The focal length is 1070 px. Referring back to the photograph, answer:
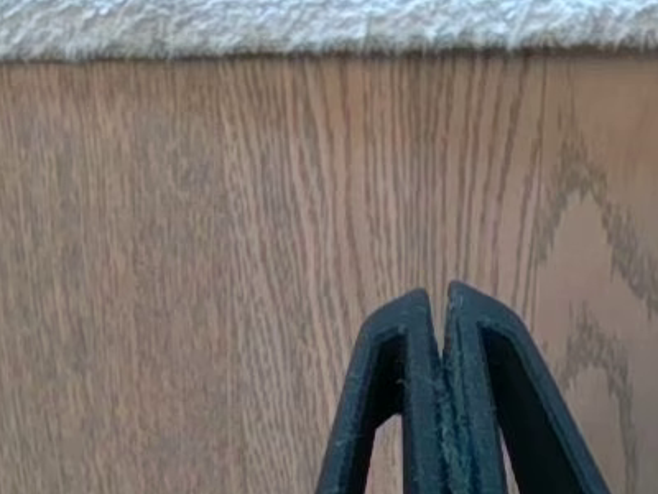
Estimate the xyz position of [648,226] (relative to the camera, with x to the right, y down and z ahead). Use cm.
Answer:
(13.2, -0.7, 44.0)

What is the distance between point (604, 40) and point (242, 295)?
7.06 inches

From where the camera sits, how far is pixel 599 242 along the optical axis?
0.444m

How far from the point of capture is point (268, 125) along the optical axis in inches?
17.20

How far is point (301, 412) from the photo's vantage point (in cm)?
47.4

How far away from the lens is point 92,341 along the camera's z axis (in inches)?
18.47

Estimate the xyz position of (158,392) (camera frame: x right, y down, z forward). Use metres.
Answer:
(-0.077, 0.067, 0.474)

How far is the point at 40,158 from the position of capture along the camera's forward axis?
44.5 cm

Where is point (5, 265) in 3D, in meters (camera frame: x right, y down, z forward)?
(-0.139, 0.009, 0.460)

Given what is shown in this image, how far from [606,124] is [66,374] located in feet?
0.840

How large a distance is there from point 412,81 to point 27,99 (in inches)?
6.08

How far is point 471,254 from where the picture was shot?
1.469ft

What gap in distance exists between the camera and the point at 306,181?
443 mm

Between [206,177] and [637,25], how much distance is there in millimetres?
177

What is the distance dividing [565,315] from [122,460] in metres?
0.212

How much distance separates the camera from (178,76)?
16.99 inches

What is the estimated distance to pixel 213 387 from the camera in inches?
18.61

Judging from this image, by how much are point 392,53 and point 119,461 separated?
0.222 meters
